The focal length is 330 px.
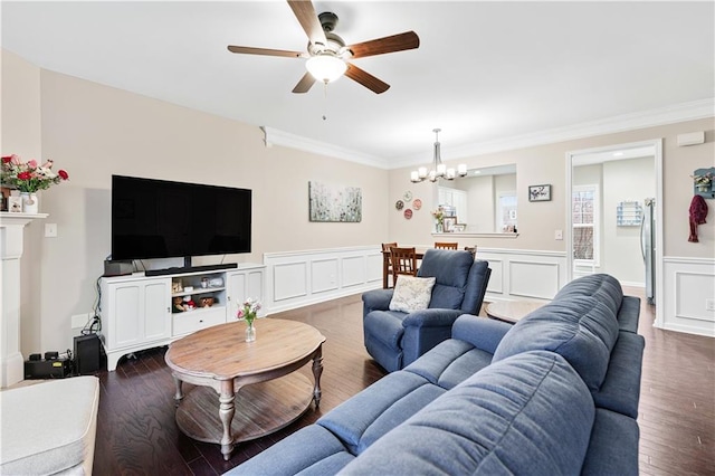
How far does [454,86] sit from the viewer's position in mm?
3320

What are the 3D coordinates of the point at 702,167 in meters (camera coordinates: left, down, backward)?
(-4.02, -0.83, -3.82)

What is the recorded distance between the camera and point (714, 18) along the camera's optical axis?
2.28 metres

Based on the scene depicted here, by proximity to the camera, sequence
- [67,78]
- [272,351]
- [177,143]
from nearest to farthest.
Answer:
1. [272,351]
2. [67,78]
3. [177,143]

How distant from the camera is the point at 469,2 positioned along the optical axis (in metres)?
2.12

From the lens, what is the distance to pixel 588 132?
178 inches

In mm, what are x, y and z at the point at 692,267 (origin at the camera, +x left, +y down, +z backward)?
(-3971, 351, -3889)

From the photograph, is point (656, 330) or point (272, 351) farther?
point (656, 330)

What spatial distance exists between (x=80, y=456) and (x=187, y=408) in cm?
106

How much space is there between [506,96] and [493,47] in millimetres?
1105

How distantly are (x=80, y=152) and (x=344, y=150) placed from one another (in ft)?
12.1

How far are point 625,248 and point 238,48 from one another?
8057mm

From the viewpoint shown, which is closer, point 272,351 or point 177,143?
point 272,351

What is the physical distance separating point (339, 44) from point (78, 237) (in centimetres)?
300

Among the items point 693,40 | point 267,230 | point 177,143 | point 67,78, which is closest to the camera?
point 693,40

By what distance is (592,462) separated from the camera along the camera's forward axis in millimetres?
752

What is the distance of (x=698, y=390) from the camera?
2514 mm

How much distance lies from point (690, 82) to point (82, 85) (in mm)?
5994

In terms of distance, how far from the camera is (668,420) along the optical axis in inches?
84.0

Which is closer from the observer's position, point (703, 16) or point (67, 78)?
point (703, 16)

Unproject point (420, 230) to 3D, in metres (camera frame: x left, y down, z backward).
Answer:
(-1.23, -0.14, -6.40)

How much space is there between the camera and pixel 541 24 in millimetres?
2332

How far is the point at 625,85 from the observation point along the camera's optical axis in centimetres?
332
